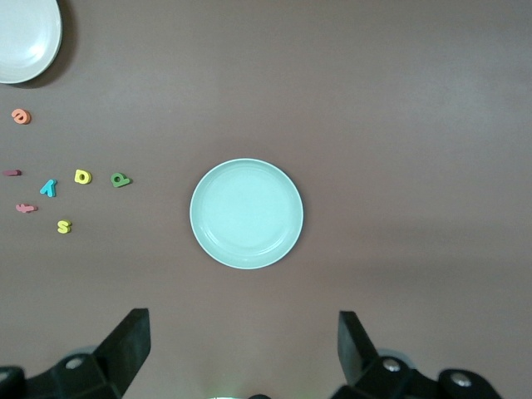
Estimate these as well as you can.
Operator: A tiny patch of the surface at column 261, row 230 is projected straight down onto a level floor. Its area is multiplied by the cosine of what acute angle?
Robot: 2 deg
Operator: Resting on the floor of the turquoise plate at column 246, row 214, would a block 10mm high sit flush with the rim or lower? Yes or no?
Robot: yes
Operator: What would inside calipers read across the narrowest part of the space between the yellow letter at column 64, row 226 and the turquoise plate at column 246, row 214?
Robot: 237mm
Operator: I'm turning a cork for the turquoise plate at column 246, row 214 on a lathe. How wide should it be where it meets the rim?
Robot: 188mm
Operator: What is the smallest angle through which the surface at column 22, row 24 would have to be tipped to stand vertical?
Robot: 90 deg
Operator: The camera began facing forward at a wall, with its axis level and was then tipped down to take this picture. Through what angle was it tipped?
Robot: 79 deg
